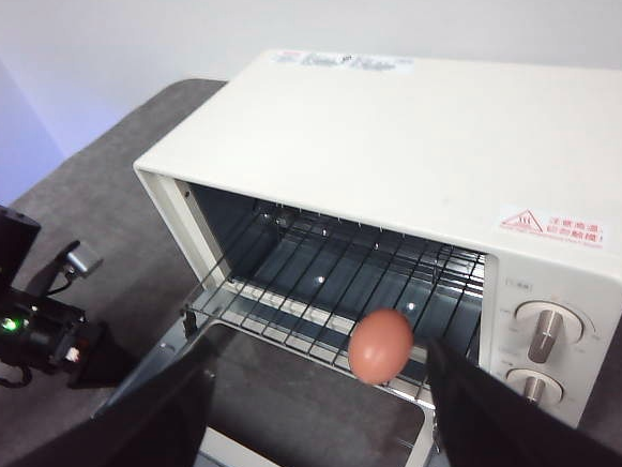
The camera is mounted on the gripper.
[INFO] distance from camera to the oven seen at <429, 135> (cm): 34.4
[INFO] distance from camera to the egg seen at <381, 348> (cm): 33.6
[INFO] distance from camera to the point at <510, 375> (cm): 33.0
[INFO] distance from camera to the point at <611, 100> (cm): 33.1
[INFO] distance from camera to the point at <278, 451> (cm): 41.0
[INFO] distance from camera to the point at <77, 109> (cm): 125.7
